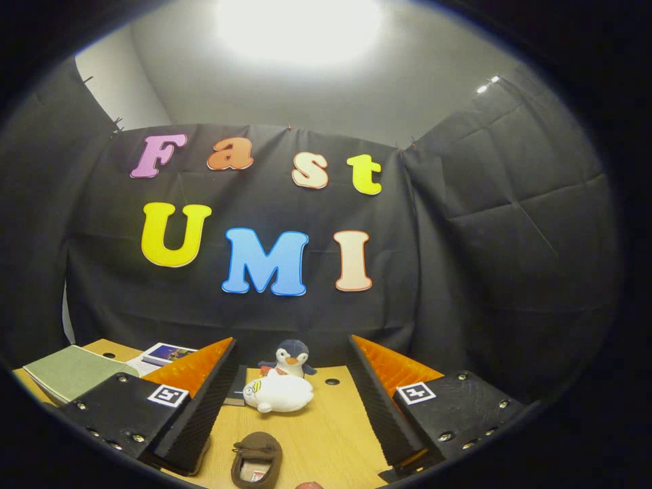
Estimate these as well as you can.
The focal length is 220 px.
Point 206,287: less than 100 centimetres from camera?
Yes.

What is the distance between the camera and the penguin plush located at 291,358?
56.9 centimetres.

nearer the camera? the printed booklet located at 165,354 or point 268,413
Point 268,413.

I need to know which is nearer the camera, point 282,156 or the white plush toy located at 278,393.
The white plush toy located at 278,393.

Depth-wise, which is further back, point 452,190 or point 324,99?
Point 324,99.

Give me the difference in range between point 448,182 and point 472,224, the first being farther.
13.9 centimetres.

